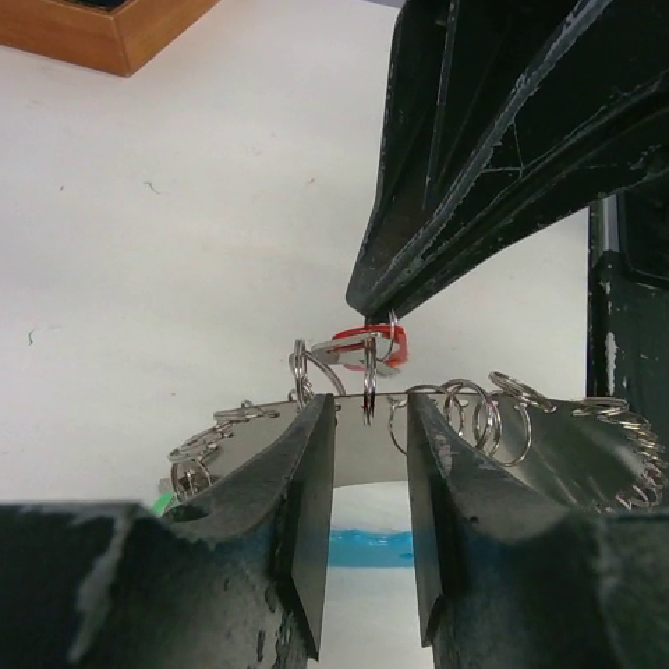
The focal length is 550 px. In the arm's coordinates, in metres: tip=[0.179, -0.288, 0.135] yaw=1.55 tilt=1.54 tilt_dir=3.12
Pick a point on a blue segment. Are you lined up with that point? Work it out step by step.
Blue segment: pixel (351, 547)
Going straight down, the gripper lands at: (365, 435)
Gap right in the image ≈ -0.001 m
Gap up in the image ≈ -0.003 m
Image right, in the arm's axes = (cos(yaw), sin(yaw)) = (cos(1.55), sin(1.55)) = (0.021, 1.000)
Image up, in the arm's axes = (-sin(yaw), cos(yaw)) = (-1.000, 0.021)
Move = gap right * image right + gap up * image up = -0.001 * (0.021, 1.000) + (-0.003) * (-1.000, 0.021) = (0.003, -0.001) m
New position = tip + move = (0.179, -0.288) + (0.003, -0.001) = (0.182, -0.289) m
Distance to move = sqrt(0.003^2 + (-0.001)^2) = 0.003 m
Lined up (within 0.02 m)? 0.003 < 0.02, so yes
